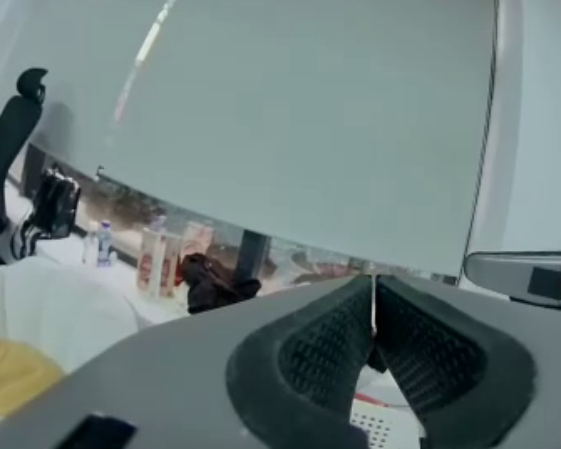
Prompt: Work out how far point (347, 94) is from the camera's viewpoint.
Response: About 93.0 centimetres

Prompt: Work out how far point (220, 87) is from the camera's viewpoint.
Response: About 105.2 centimetres

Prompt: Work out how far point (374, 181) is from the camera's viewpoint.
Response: About 95.4 centimetres

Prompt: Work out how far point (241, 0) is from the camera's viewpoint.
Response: About 98.5 centimetres

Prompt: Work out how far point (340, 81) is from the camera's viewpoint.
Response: About 92.9 centimetres

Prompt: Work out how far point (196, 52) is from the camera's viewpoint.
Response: About 106.3 centimetres

